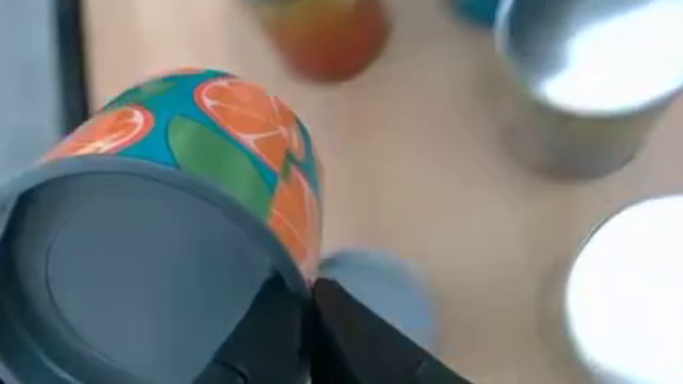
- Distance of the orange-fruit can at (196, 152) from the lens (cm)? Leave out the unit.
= 10
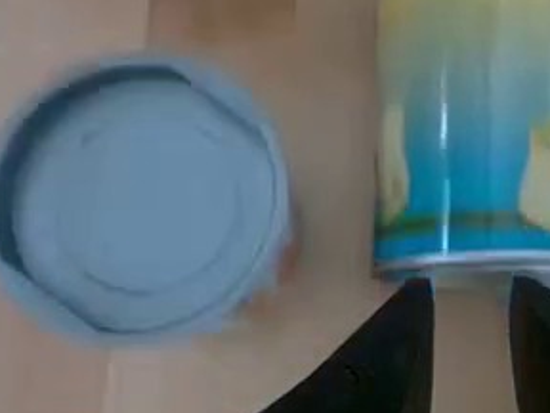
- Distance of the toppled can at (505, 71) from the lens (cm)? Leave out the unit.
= 13
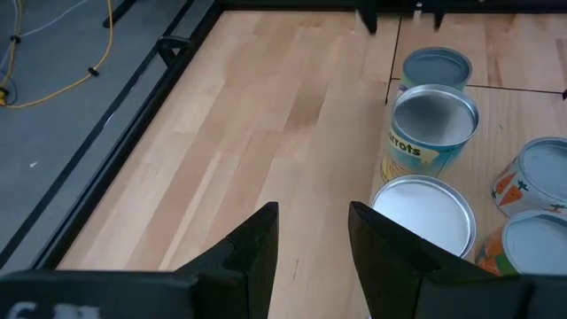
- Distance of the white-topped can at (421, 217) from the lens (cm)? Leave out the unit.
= 20
